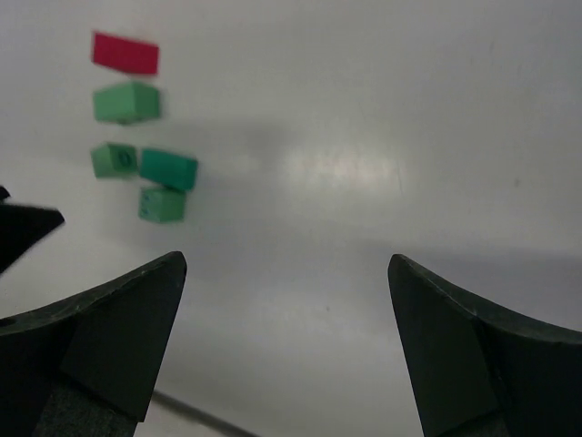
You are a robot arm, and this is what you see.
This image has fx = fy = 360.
Operator: Drag the green cube at (162, 205) horizontally toward the nearest side edge of the frame. Which of its sides is at the back, left or right?
Robot: right
Operator: When the green cube at (162, 205) is dragged toward the photo's centre, which side of it leads, right or left?
Robot: right
Operator: Of right or left, which half of the picture contains the red block at (130, 56)?
Robot: left
Operator: If a printer prints this photo starting from its top edge, which of the green cube at (162, 205) or the red block at (130, 56) gets printed first?
Robot: the red block
